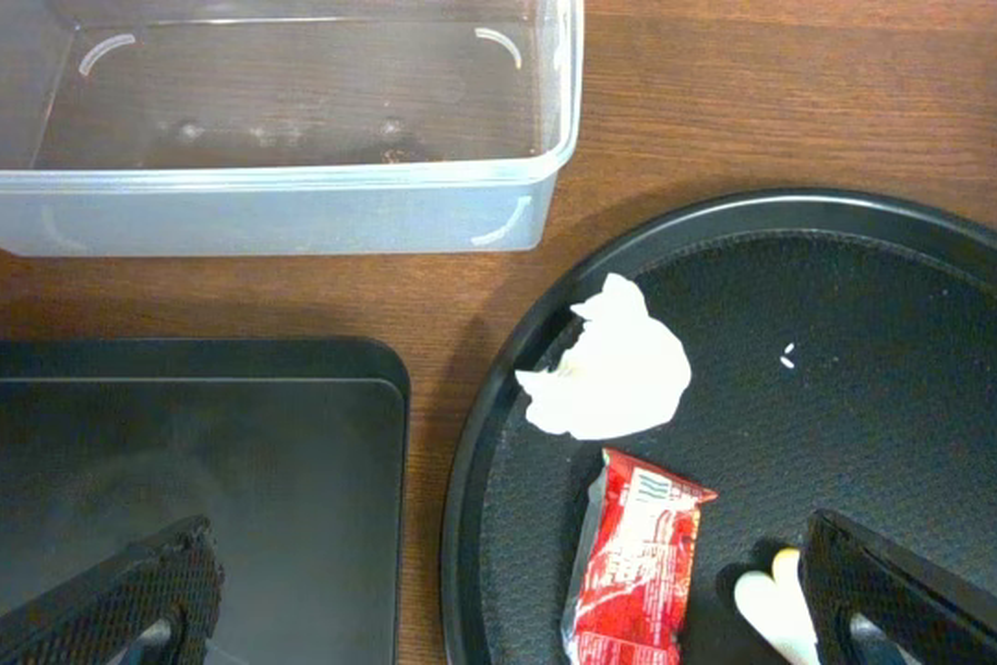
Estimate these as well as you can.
Prompt: If a banner gradually covered the image from the top down, which of the red sachet at pixel (634, 556) or the white tissue at pixel (610, 396) would be hidden first?
Response: the white tissue

Prompt: If I rotate the picture 90 degrees clockwise, is the gripper below or above the white tissue at pixel (610, 396)?
Response: above

